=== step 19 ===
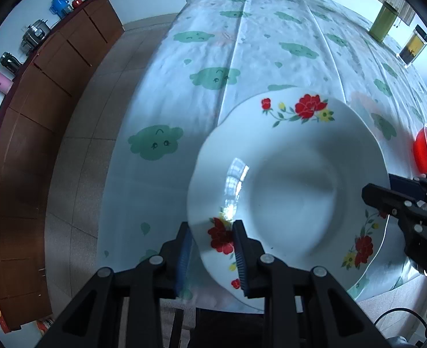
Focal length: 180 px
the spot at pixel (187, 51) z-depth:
230 mm.
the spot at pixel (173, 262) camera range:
75 mm.
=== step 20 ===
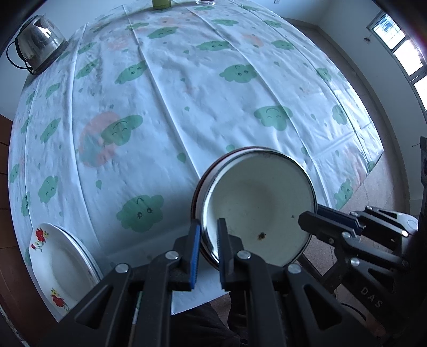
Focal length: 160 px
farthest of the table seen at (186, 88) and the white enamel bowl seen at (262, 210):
The table.
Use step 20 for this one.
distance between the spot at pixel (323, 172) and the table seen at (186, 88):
251 mm.
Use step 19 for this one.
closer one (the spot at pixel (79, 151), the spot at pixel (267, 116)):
The spot at pixel (267, 116).
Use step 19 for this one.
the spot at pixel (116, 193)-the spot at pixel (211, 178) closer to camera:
The spot at pixel (211, 178).
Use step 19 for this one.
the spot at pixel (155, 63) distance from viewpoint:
227 mm.
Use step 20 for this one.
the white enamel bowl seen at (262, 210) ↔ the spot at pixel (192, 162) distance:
102 mm.
